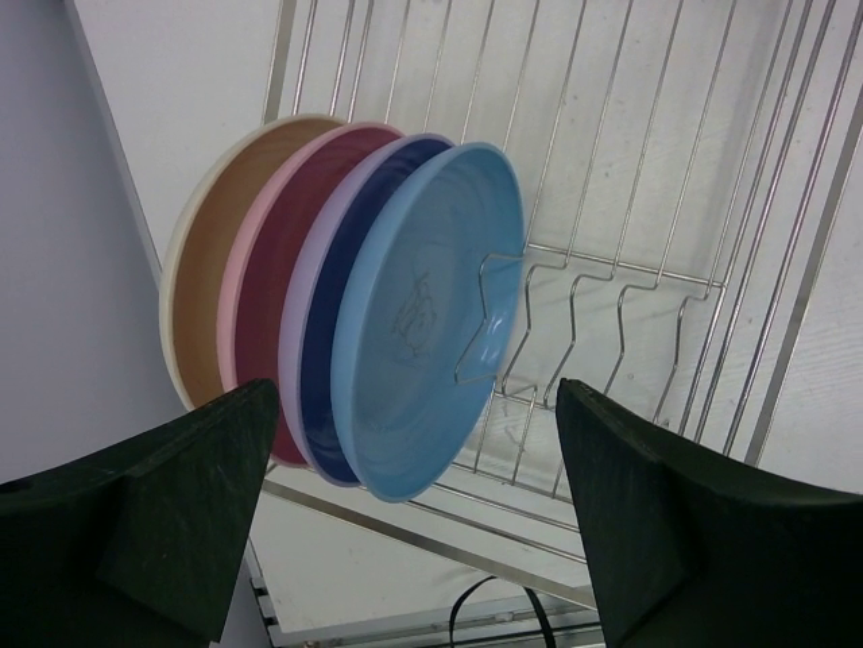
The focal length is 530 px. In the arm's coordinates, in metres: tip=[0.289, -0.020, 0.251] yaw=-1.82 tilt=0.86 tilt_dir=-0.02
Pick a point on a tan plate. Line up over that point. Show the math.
Tan plate: pixel (223, 196)
Where the gripper would land: (511, 335)
Gap right in the picture ≈ -0.105 m
Gap up in the picture ≈ 0.070 m
Picture right, in the arm's axes = (cos(yaw), sin(yaw)) = (cos(-1.82), sin(-1.82)) = (-0.247, -0.969)
Picture up, in the arm's axes = (-sin(yaw), cos(yaw)) = (0.969, -0.247)
Move = gap right · picture right + gap up · picture up = -0.105 · (-0.247, -0.969) + 0.070 · (0.969, -0.247) = (0.094, 0.084) m
Goal = tip + move = (0.289, -0.020) + (0.094, 0.084) = (0.383, 0.064) m
Length of the move = √(0.094² + 0.084²) = 0.126 m
Lined up before moving (within 0.02 m)? 0.126 ≥ 0.02, so no
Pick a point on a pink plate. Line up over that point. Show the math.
Pink plate: pixel (283, 212)
Where the gripper would land: (511, 335)
Gap right in the picture ≈ -0.076 m
Gap up in the picture ≈ 0.062 m
Picture right, in the arm's axes = (cos(yaw), sin(yaw)) = (cos(-1.82), sin(-1.82)) = (-0.247, -0.969)
Picture up, in the arm's axes = (-sin(yaw), cos(yaw)) = (0.969, -0.247)
Move = gap right · picture right + gap up · picture up = -0.076 · (-0.247, -0.969) + 0.062 · (0.969, -0.247) = (0.079, 0.058) m
Goal = tip + move = (0.289, -0.020) + (0.079, 0.058) = (0.368, 0.038) m
Length of the move = √(0.079² + 0.058²) = 0.098 m
Lined up before moving (within 0.02 m)? 0.098 ≥ 0.02, so no
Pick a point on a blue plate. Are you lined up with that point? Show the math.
Blue plate: pixel (411, 304)
Where the gripper would land: (511, 335)
Gap right in the picture ≈ -0.042 m
Gap up in the picture ≈ 0.022 m
Picture right, in the arm's axes = (cos(yaw), sin(yaw)) = (cos(-1.82), sin(-1.82)) = (-0.247, -0.969)
Picture up, in the arm's axes = (-sin(yaw), cos(yaw)) = (0.969, -0.247)
Move = gap right · picture right + gap up · picture up = -0.042 · (-0.247, -0.969) + 0.022 · (0.969, -0.247) = (0.032, 0.035) m
Goal = tip + move = (0.289, -0.020) + (0.032, 0.035) = (0.321, 0.015) m
Length of the move = √(0.032² + 0.035²) = 0.047 m
Lined up (within 0.02 m)? 0.047 ≥ 0.02, so no
